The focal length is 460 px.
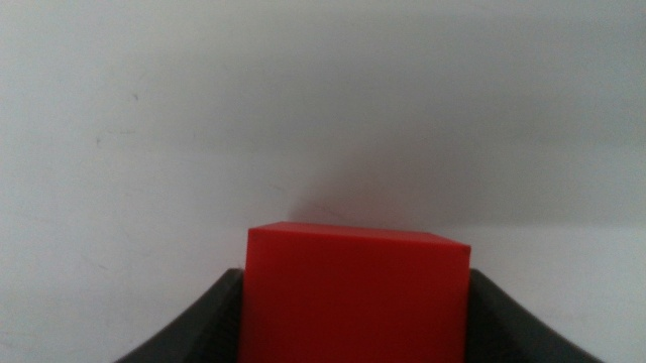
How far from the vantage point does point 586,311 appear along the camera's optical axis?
0.484ft

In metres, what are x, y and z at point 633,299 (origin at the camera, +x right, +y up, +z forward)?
(0.103, -0.038, 0.148)

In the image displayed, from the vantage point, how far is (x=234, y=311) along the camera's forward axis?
10.8cm

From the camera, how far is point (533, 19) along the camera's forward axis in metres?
0.16

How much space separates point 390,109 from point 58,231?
0.12 m

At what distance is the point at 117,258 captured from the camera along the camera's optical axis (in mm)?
150

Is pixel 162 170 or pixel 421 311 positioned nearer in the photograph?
pixel 421 311

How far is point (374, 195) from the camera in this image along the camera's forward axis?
153 mm

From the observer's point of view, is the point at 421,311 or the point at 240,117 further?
the point at 240,117

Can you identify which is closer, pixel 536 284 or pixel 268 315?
pixel 268 315

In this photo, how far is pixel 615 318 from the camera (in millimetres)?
147

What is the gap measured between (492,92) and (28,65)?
0.16 m

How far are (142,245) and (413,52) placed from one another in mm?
114

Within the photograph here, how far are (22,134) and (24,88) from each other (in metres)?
0.02

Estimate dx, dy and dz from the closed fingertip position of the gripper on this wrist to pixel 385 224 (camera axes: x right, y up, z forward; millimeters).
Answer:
(15, 19, 33)

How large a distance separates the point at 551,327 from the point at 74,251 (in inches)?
5.49

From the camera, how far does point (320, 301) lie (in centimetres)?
11.0

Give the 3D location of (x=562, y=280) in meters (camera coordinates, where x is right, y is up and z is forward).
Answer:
(0.080, -0.032, 0.149)

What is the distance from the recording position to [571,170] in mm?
155

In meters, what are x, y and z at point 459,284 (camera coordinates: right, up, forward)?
(0.035, -0.024, 0.111)

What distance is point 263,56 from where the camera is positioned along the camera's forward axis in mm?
162

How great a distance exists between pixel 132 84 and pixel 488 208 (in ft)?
0.42

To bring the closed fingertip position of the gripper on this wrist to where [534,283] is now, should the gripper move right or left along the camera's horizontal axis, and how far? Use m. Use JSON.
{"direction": "right", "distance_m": 0.063}

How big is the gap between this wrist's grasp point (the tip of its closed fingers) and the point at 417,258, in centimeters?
2.3

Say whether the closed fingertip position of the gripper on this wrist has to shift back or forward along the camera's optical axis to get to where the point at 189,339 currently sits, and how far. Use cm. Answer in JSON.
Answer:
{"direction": "back", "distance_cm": 2.5}
